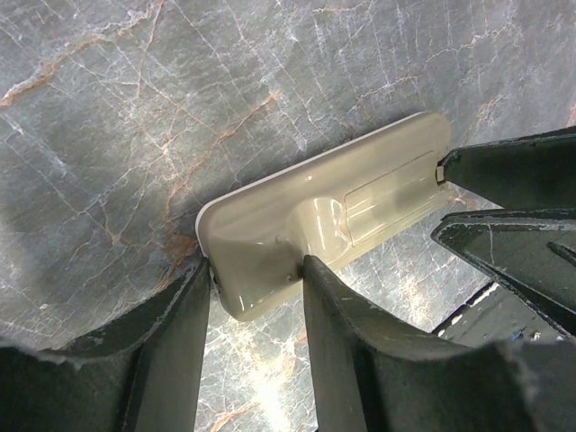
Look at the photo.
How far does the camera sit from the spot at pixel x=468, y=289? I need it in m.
0.269 m.
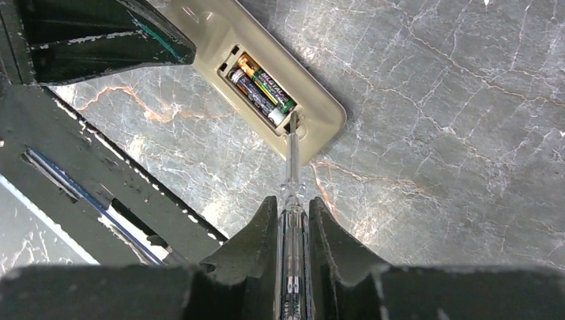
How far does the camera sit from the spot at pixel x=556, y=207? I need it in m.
0.177 m.
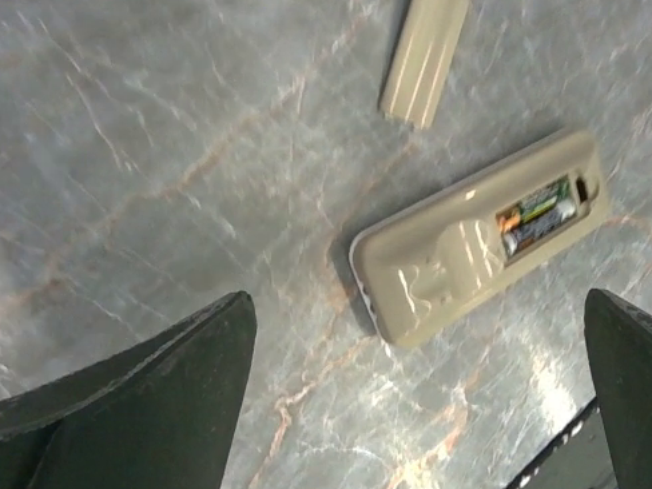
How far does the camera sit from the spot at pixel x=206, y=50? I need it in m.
0.197 m.
